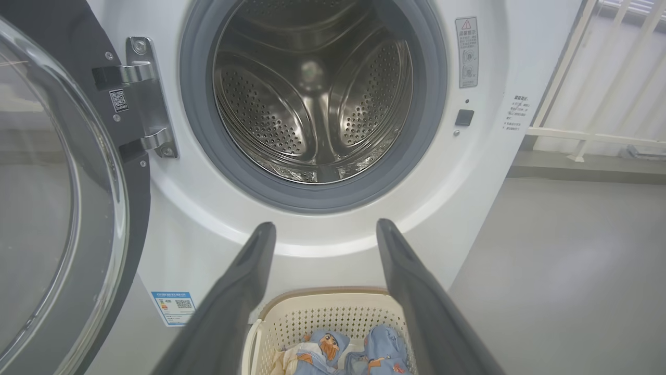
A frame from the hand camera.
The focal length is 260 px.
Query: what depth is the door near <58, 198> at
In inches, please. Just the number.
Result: 7.7
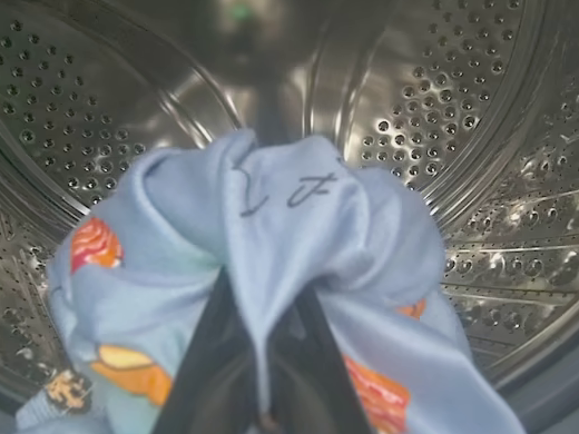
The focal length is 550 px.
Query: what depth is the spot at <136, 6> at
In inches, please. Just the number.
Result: 15.1
